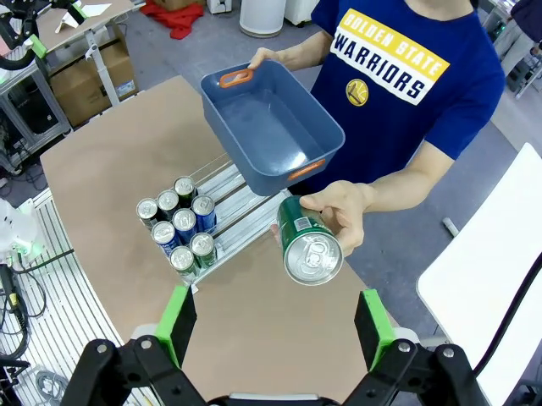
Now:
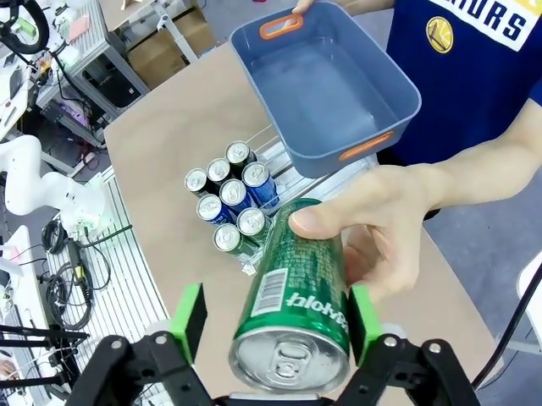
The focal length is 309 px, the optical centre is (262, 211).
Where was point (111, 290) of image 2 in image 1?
[48, 317]
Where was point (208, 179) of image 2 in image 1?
[159, 208]
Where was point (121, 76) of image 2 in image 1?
[42, 101]
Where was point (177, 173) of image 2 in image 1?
[116, 203]
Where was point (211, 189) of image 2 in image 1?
[159, 217]
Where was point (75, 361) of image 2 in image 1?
[15, 392]
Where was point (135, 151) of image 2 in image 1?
[72, 179]
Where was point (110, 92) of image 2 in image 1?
[28, 116]
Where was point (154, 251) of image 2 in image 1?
[95, 277]
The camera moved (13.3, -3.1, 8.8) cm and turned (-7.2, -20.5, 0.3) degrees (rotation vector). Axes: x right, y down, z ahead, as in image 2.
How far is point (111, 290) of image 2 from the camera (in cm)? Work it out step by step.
In image 1: (48, 317)
Lens distortion: too large to triangulate
Estimated depth ≈ 88.5 cm
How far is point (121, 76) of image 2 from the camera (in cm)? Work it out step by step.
In image 1: (42, 101)
Lens distortion: too large to triangulate
Estimated depth ≈ 220.8 cm
